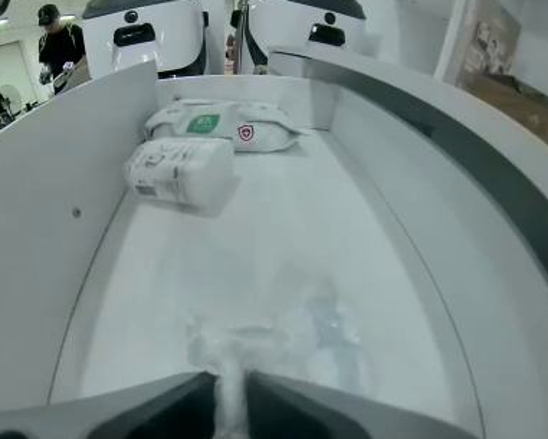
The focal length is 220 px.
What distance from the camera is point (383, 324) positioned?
132 millimetres

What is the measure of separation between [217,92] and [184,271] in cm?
28.8

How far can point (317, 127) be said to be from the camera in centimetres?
38.0

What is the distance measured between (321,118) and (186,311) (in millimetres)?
367

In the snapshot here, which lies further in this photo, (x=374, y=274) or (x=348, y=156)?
(x=348, y=156)

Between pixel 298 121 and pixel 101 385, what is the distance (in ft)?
1.360

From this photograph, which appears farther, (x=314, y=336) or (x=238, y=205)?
(x=238, y=205)

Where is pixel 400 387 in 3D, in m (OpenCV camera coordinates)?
(0.082, 0.096, 0.100)

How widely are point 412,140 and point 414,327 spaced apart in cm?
16.1

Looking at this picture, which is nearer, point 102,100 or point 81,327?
point 81,327

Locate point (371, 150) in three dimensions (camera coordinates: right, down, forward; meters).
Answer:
(0.119, -0.086, 0.263)

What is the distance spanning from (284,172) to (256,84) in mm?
170

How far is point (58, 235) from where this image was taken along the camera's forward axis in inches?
3.99

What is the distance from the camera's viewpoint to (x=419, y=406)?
9.2cm

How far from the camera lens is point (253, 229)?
0.597 feet

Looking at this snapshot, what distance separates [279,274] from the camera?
0.151m

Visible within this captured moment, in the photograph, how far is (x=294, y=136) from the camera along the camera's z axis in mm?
275

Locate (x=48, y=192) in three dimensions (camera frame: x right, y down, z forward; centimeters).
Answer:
(-13.7, -2.6, 9.5)

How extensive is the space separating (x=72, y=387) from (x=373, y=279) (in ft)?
0.725

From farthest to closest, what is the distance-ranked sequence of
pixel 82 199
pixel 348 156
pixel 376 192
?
pixel 348 156 → pixel 376 192 → pixel 82 199

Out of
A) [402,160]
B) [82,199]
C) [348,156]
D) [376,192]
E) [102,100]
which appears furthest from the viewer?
[348,156]

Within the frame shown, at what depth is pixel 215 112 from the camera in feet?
0.816

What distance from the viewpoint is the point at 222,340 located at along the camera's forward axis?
108mm
